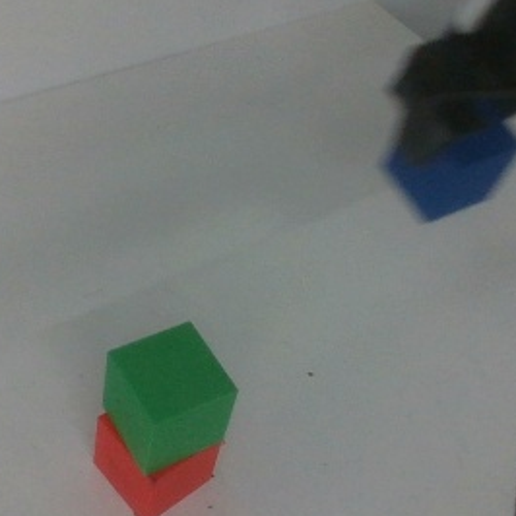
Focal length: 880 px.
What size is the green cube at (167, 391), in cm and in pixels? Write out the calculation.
Actual span: about 7.0 cm
Endpoints: (143, 338), (195, 453)
Span in the image = sqrt((195 - 143)^2 + (453 - 338)^2) = 126 px
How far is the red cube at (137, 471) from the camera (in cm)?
51.0
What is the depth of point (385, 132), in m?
0.787
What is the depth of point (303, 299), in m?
0.639
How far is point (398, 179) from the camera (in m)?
0.474
